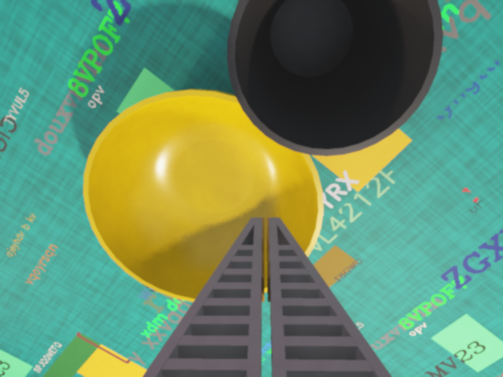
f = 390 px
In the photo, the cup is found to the right of the gripper.
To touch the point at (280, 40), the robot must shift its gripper 0 inches right, 2 inches up and 5 inches forward.
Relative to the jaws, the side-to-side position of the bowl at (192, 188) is 2 inches left.
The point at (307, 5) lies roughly 6 inches from the fingertips.
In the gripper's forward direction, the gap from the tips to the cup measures 5 inches.
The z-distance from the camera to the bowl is 11 inches.
